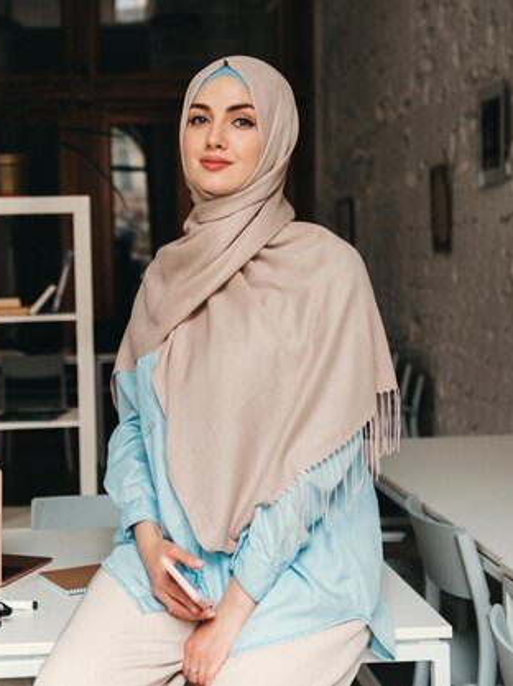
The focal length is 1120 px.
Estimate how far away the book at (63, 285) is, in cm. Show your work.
Opposite edges: (72, 250), (54, 312)
Physical size ≈ 26.6 cm
Apparent size = √((72 − 54)² + (312 − 250)²) = 65 px
Distance from the camera = focal length × physical size / apparent size = 1120 × 26.6 / 65 = 458.3 cm
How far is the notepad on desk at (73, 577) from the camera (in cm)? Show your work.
Opposite edges: (39, 574), (100, 566)
Physical size ≈ 13.1 cm
Apparent size = √((100 − 39)² + (574 − 566)²) = 62 px
Distance from the camera = focal length × physical size / apparent size = 1120 × 13.1 / 62 = 236.6 cm
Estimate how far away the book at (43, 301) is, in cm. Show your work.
Opposite edges: (55, 285), (29, 314)
Physical size ≈ 15.8 cm
Apparent size = √((55 − 29)² + (314 − 285)²) = 39 px
Distance from the camera = focal length × physical size / apparent size = 1120 × 15.8 / 39 = 453.7 cm
